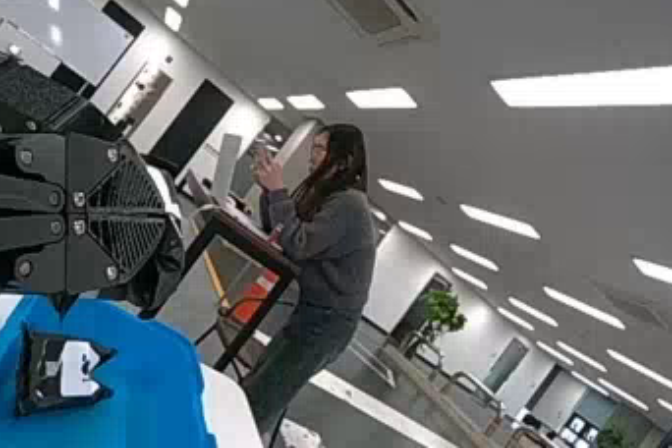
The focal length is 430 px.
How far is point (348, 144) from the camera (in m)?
1.603
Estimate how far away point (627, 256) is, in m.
3.857
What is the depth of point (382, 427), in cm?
393.1
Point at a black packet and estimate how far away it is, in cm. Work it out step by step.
Pixel: (59, 358)
Endpoints: (64, 406), (68, 336)
Span in the image = sqrt((68 - 64)^2 + (406 - 336)^2) = 70 px
Physical span ≈ 7.1 cm
Depth = focal length * physical span / span in the image = 430 * 7.1 / 70 = 43.6 cm
